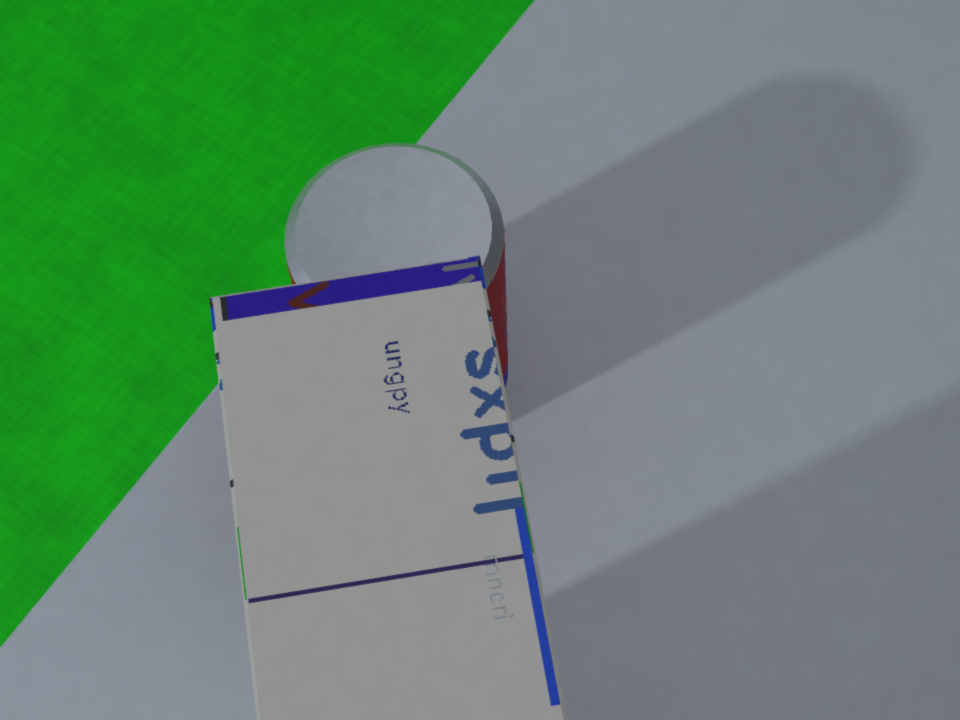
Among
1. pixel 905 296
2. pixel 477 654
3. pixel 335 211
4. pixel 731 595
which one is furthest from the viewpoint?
pixel 905 296

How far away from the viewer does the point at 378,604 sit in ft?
1.212

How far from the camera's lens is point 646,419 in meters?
0.719

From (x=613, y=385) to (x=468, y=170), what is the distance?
0.124m

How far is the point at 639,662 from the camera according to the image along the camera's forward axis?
0.677m

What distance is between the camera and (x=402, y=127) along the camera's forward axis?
1.618 meters

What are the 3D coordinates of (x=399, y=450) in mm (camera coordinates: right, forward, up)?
(-16, 384, -18)

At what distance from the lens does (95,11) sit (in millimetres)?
1681

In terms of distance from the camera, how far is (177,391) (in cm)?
151.2

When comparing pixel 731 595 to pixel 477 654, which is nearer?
pixel 477 654

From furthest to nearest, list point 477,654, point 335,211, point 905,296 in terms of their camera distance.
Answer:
point 905,296, point 335,211, point 477,654

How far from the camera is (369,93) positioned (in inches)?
64.35

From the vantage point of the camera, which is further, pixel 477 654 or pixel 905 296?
pixel 905 296

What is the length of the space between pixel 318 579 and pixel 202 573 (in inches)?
13.12

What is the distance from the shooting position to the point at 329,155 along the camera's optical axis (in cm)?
160.7

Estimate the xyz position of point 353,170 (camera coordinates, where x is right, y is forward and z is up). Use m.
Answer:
(-0.043, 0.643, 0.064)

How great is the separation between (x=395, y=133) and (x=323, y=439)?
4.096 feet

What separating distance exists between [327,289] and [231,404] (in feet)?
0.107

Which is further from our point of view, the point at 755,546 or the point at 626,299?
the point at 626,299

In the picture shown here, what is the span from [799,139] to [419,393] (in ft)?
1.381

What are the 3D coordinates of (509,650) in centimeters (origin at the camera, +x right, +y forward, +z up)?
(0.6, 36.5, -5.6)

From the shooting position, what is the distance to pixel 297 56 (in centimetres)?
165.4

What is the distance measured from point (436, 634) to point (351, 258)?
277mm
